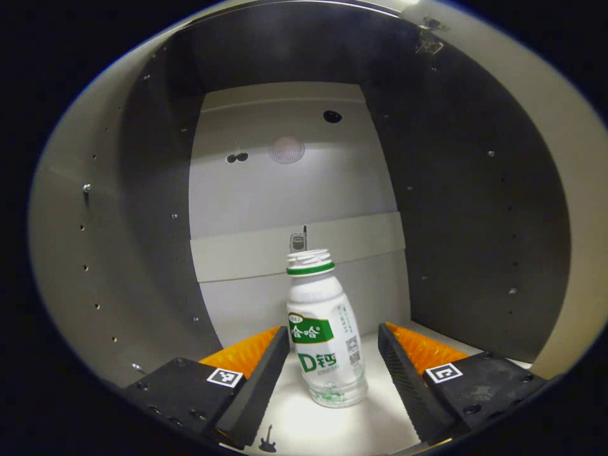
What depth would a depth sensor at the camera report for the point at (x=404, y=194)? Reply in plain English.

The camera is separated from the point at (x=404, y=194) by 305 millimetres.

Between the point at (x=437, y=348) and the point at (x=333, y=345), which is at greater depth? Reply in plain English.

Depth comparison of the point at (x=437, y=348) and the point at (x=333, y=345): the farther is the point at (x=333, y=345).

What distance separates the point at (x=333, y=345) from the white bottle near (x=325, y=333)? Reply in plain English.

The distance of the point at (x=333, y=345) from the white bottle near (x=325, y=333) is about 16 millimetres.

